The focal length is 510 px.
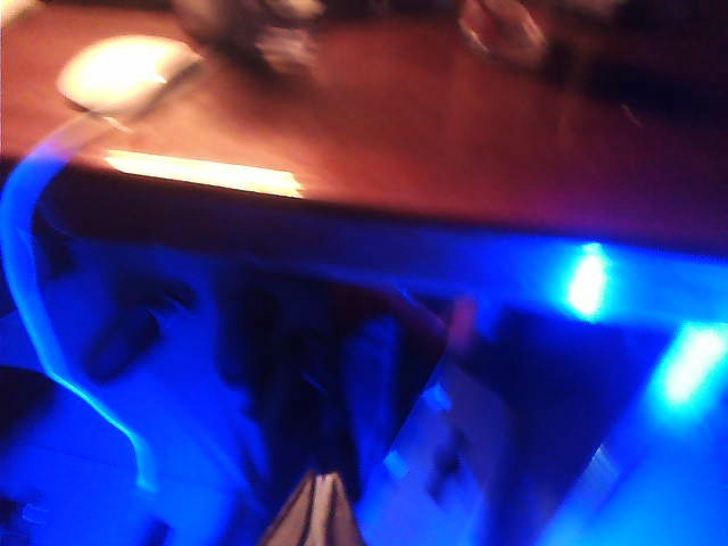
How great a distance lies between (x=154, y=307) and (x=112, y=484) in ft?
1.29

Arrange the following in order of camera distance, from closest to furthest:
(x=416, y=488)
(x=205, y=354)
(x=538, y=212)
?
1. (x=538, y=212)
2. (x=416, y=488)
3. (x=205, y=354)

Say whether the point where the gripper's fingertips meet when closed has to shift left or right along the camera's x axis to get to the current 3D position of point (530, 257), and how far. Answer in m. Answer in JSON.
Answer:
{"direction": "right", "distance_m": 0.099}

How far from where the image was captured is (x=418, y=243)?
12.00 inches

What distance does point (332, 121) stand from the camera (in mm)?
363

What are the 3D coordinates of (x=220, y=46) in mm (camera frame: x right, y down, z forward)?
(-133, -198, 449)

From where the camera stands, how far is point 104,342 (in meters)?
1.15

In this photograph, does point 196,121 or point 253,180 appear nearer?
point 253,180

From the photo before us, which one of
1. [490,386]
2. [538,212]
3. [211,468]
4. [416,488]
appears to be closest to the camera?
[538,212]

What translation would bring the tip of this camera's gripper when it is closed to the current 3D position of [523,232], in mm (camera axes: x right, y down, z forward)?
(93, -61, 195)

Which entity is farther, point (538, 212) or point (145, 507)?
point (145, 507)

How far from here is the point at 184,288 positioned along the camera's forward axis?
4.219 feet

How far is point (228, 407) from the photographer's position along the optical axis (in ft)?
3.48

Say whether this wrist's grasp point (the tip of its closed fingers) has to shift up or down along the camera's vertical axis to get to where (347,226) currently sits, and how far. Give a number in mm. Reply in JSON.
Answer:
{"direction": "up", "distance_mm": 66}

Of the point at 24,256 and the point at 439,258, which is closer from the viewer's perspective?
the point at 439,258

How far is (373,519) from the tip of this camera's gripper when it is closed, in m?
0.70

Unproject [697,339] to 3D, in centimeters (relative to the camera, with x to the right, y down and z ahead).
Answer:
(20.3, 4.1, 32.5)

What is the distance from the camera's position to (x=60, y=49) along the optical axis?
436 mm

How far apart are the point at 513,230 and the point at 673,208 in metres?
0.10

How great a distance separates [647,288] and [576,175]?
8.1 cm

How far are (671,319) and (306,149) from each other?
0.24m

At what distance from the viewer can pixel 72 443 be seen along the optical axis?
3.316 ft

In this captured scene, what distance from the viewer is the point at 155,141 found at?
33.5 centimetres

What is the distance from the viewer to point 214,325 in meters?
1.20

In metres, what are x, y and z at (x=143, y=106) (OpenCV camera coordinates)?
(-0.161, -0.118, 0.365)

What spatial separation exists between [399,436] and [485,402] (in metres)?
0.20

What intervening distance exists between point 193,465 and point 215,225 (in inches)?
31.82
